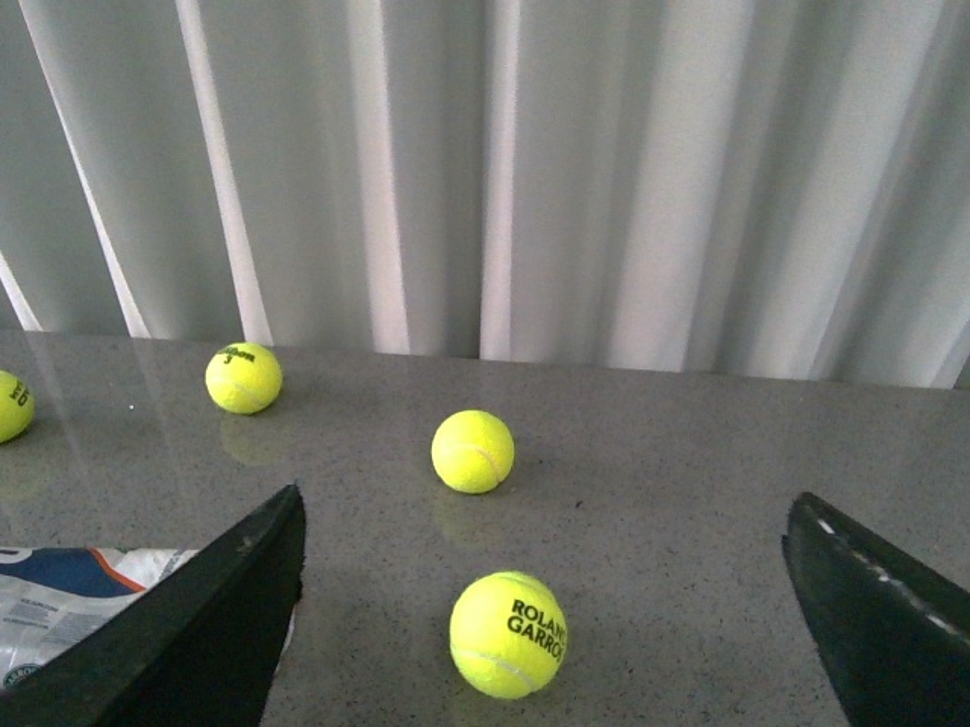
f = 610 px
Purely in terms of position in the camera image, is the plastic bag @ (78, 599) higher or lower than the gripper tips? In the camera image, the plastic bag @ (78, 599) appears lower than the gripper tips.
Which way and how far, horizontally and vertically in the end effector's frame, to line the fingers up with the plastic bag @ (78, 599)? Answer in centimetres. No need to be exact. The sideways and vertical offset from the gripper's axis to the plastic bag @ (78, 599) is 25cm to the left and 22cm down.
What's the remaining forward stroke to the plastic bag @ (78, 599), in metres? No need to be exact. 0.16m in the pointing direction.
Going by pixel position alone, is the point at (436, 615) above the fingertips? Nope.
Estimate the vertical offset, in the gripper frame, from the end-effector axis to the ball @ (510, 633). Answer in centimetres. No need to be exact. The up/down offset of the ball @ (510, 633) from the tool axis, in the gripper's frame, is 22cm down.
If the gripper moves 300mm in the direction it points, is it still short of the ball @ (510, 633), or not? Nope.
